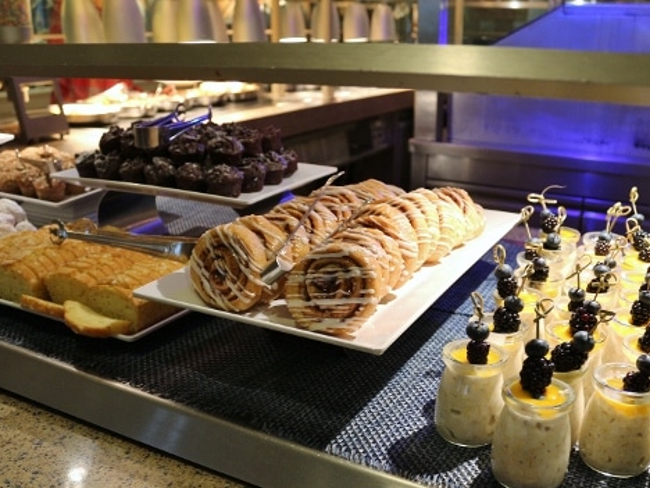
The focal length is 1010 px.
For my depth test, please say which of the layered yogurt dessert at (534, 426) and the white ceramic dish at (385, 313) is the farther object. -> The white ceramic dish is further.
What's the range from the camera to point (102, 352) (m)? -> Close to 0.989 m.
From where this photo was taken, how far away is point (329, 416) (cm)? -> Around 87.5 cm.
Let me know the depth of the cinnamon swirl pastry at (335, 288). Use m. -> Roughly 0.892 m from the viewpoint.
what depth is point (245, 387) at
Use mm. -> Maybe 919 mm.
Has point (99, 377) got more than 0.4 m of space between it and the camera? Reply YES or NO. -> YES
